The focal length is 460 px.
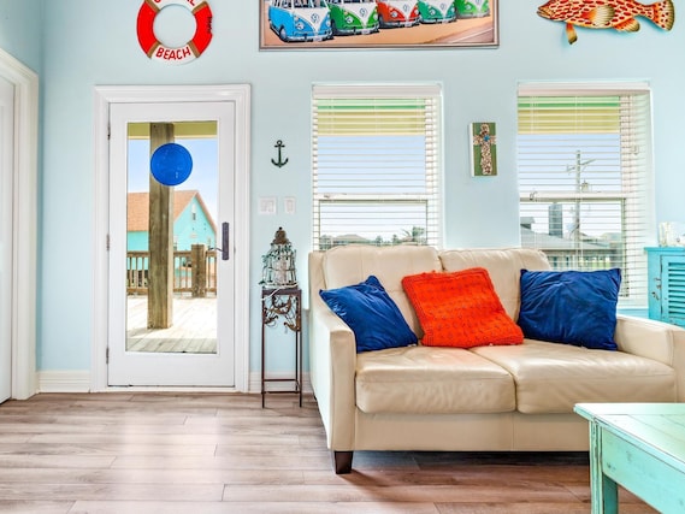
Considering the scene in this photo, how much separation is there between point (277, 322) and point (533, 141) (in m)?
2.13

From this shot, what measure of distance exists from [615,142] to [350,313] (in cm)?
231

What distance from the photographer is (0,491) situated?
1.74 metres

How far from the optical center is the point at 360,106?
314 centimetres

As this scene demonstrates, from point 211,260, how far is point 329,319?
1238mm

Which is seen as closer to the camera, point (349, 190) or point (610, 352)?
point (610, 352)

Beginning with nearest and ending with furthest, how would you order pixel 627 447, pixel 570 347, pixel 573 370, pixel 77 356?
1. pixel 627 447
2. pixel 573 370
3. pixel 570 347
4. pixel 77 356

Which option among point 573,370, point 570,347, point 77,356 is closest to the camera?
point 573,370

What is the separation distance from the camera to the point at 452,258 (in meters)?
2.73

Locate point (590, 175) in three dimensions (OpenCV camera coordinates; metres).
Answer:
(1.70, -0.56, 3.17)

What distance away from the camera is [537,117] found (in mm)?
3151

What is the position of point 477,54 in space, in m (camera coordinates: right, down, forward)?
(0.90, -1.35, 3.07)

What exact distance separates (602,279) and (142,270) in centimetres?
278

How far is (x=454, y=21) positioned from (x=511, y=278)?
176cm

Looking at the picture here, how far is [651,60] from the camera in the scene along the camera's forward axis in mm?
3088

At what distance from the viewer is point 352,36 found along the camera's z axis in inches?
120

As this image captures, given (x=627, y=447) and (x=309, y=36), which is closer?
(x=627, y=447)

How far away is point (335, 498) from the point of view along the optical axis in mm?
1717

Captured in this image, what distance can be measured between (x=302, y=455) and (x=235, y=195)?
1.71 m

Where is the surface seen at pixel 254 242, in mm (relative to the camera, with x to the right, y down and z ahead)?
(-585, -96, 3036)

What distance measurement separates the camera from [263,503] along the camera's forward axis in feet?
5.50

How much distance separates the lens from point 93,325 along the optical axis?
3.01 m

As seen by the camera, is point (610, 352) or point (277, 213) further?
point (277, 213)
